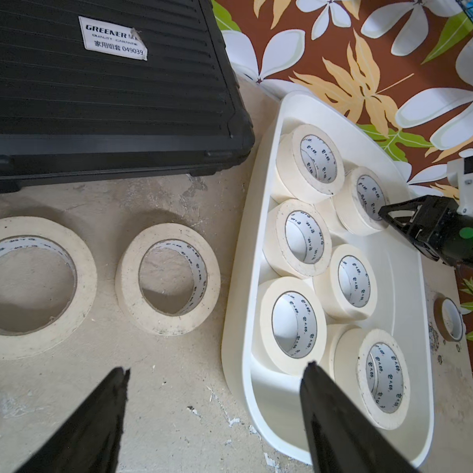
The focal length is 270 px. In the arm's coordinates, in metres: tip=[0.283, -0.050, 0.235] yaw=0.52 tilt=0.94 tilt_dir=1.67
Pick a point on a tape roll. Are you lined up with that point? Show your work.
Tape roll: pixel (174, 237)
Where the gripper would land if lowered vertically: (115, 355)
Offset right in the image ≈ 0.043 m
Offset up in the image ≈ 0.117 m
Image right, in the arm's axes = (cos(yaw), sin(yaw)) = (cos(0.52), sin(0.52)) = (0.868, 0.497)
Image up, in the arm's axes = (-sin(yaw), cos(yaw)) = (-0.497, 0.868)
Move = offset right × image right + offset up × image up = 0.043 × (0.868, 0.497) + 0.117 × (-0.497, 0.868) = (-0.021, 0.123) m
Target = tip + move = (0.283, -0.050) + (-0.021, 0.123) = (0.262, 0.073) m
Distance to move = √((-0.021)² + 0.123²) = 0.125 m
Lined up (within 0.02 m)? 0.125 ≥ 0.02, so no
